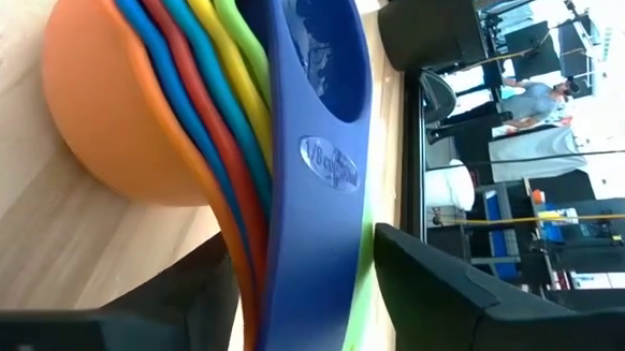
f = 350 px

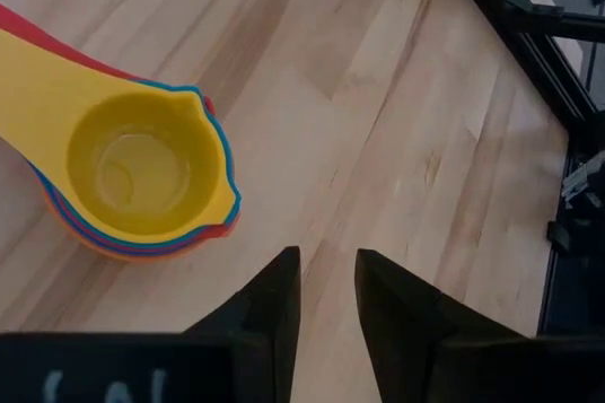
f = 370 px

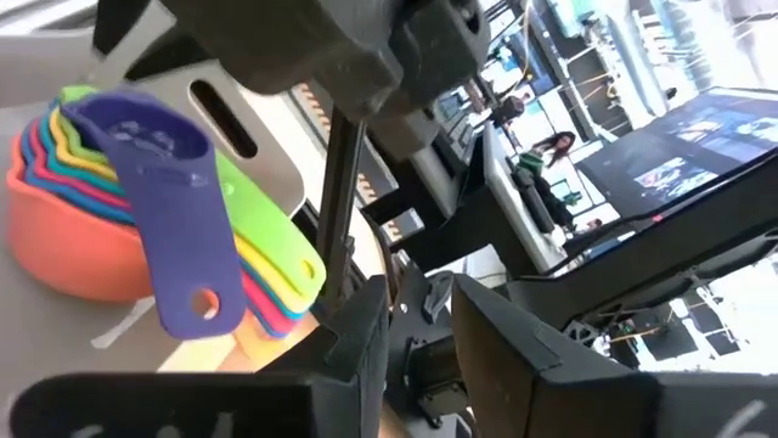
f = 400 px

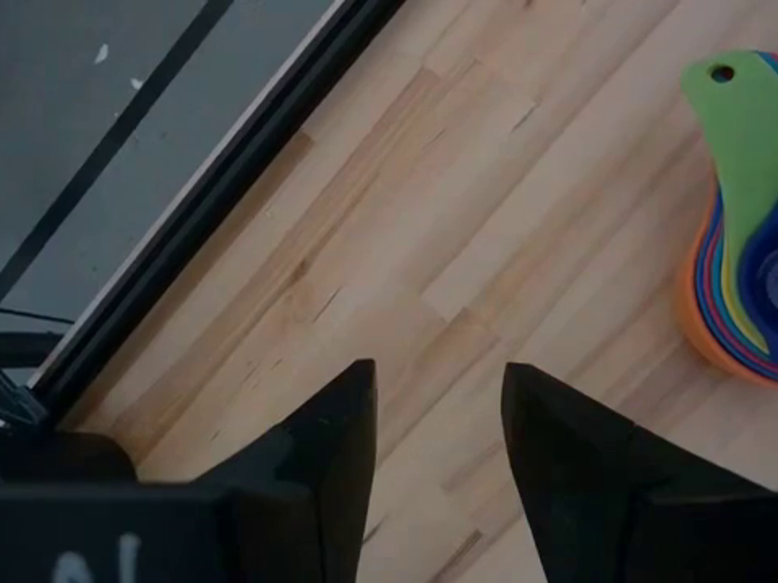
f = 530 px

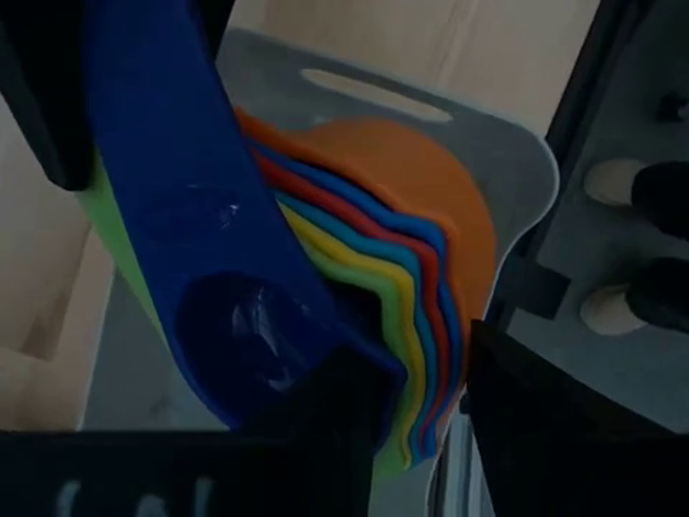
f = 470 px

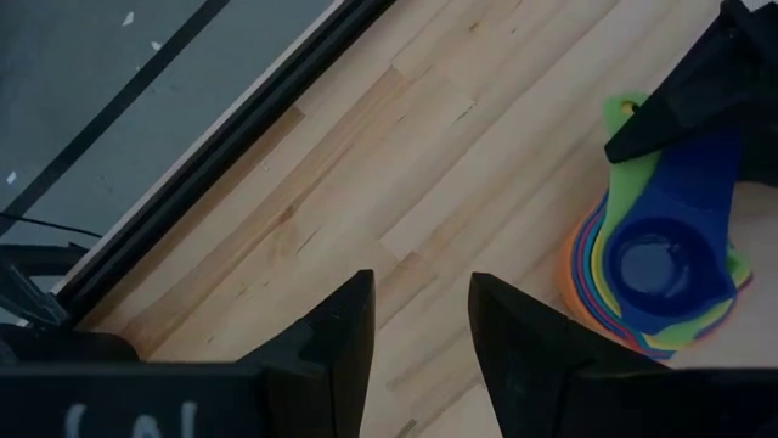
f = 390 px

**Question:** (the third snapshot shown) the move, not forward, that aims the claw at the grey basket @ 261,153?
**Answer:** 9.7 cm to the left; 0.5 cm up

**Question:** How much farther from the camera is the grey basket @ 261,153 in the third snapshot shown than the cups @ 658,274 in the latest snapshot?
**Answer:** 6.9 cm

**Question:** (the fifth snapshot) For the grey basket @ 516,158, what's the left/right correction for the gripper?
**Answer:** 4.2 cm to the right

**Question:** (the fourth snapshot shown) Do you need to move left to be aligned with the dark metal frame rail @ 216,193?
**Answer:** yes

